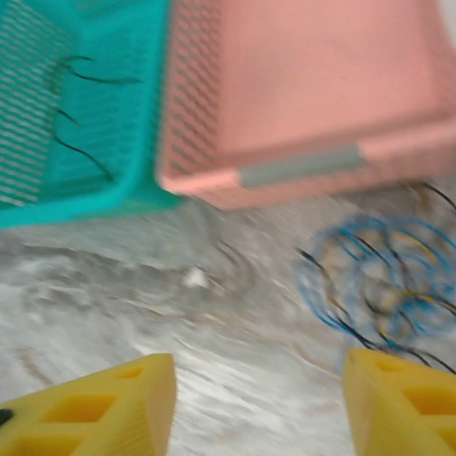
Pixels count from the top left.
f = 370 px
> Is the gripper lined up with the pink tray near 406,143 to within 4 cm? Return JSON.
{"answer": false}
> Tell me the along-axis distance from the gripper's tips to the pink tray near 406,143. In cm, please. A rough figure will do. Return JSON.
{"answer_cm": 14}
